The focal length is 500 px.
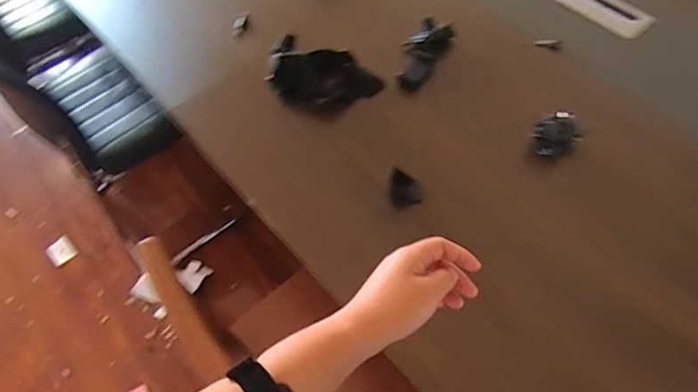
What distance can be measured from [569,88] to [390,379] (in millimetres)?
556

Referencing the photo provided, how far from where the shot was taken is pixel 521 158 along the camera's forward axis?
0.782 m

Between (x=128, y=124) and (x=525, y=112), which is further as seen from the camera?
(x=128, y=124)

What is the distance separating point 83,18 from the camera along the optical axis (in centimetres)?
105.1

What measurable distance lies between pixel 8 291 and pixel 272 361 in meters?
1.359

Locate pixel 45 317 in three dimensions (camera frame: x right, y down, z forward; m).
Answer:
(-0.801, 0.321, 1.336)

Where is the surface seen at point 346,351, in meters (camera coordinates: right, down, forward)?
(-0.001, 0.114, 0.364)

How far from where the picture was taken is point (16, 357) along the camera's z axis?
4.252 feet

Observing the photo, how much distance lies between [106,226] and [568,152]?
126.5 cm

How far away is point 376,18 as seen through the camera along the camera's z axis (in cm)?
94.7

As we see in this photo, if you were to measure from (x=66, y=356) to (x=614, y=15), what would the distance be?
1.438 metres

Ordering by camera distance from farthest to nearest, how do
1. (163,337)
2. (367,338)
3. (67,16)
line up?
(67,16)
(163,337)
(367,338)

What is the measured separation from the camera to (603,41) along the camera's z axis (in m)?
0.864

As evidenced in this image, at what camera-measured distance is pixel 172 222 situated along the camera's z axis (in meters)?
1.753

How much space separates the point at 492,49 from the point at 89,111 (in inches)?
36.84

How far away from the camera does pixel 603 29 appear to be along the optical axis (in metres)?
0.879

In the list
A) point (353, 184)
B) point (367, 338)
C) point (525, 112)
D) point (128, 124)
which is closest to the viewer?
point (367, 338)

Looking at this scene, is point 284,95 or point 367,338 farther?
point 284,95

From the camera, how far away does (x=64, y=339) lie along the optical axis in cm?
129.7

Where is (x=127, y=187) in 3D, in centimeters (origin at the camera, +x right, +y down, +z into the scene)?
(-67.1, -2.6, 152.4)

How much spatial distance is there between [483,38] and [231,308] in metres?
0.965

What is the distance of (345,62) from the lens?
84.1 centimetres

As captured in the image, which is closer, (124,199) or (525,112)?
(525,112)
